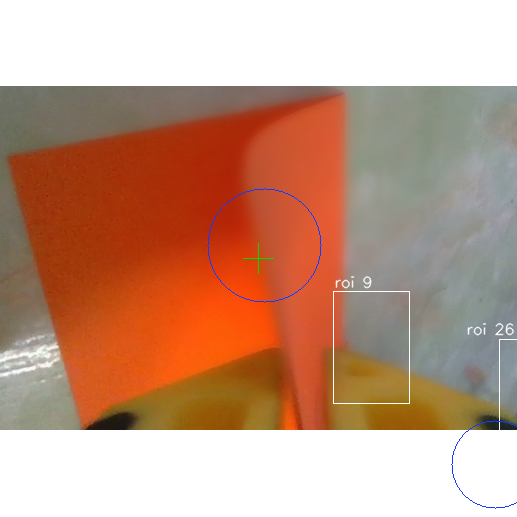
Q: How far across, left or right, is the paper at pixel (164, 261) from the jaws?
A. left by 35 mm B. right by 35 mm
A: A
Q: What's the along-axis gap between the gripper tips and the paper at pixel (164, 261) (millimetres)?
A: 20 mm
